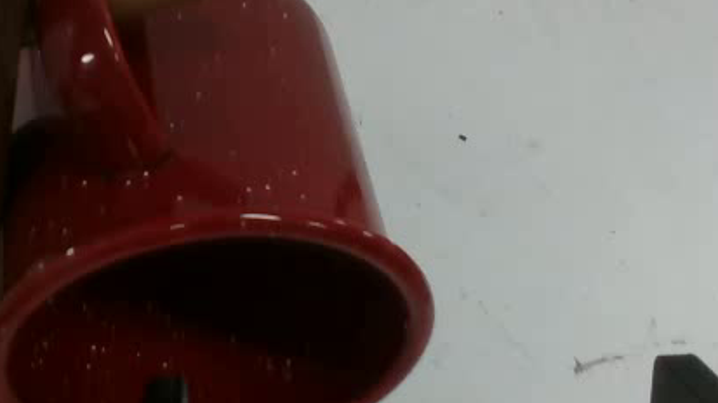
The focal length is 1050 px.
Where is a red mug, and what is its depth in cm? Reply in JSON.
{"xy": [195, 228], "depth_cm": 19.4}
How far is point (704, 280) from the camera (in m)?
0.402
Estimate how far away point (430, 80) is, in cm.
42.0
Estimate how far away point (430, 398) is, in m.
0.343
